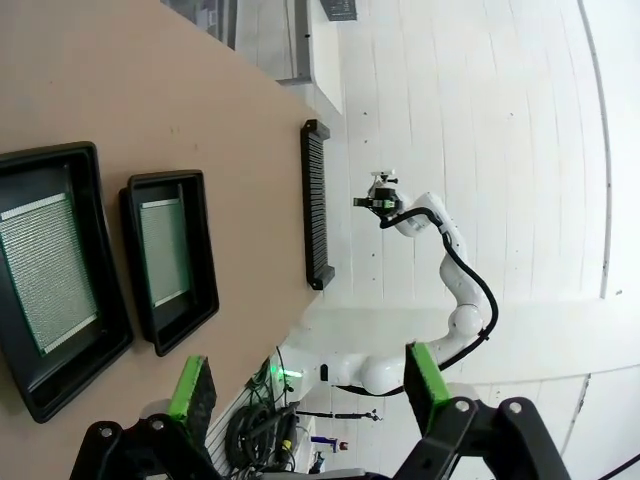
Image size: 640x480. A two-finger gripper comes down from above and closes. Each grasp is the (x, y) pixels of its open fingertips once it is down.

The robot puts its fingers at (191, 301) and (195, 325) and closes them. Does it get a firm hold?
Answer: Yes

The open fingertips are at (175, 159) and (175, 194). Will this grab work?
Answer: Yes

